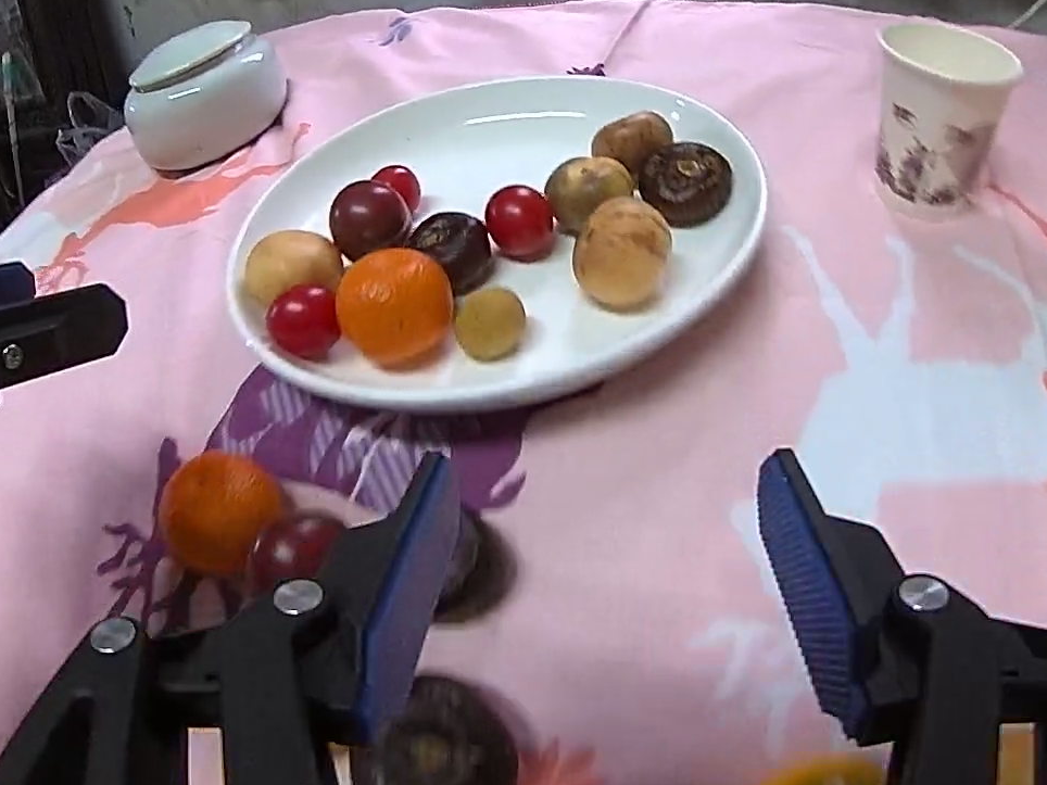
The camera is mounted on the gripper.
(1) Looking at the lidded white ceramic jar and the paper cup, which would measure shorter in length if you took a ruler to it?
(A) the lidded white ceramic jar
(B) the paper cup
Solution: (B)
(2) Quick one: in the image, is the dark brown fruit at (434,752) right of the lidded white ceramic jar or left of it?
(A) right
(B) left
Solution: (A)
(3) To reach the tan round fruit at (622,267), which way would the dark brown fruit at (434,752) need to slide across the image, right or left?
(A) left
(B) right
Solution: (B)
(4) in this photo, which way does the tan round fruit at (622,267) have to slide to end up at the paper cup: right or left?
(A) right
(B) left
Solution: (A)
